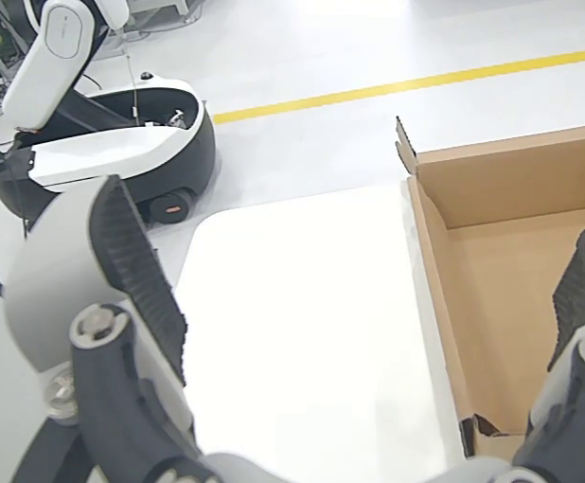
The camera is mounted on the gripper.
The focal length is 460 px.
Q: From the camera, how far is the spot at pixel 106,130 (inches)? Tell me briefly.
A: The spot at pixel 106,130 has a depth from the camera of 64.2 inches.
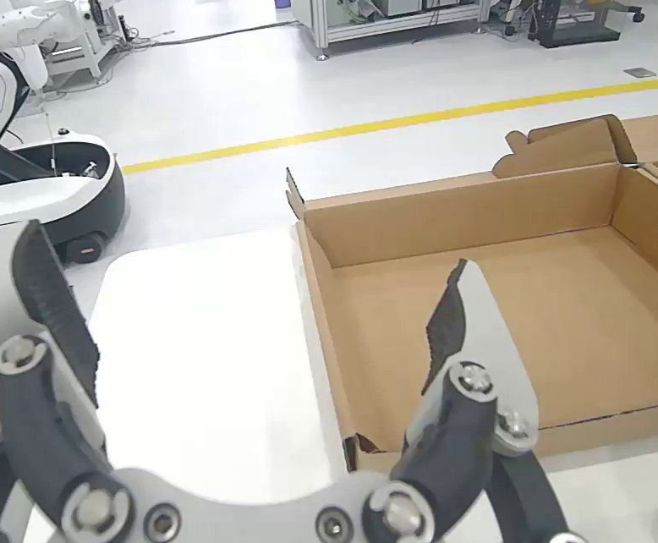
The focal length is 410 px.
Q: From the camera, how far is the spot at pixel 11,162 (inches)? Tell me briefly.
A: The spot at pixel 11,162 has a depth from the camera of 51.2 inches.
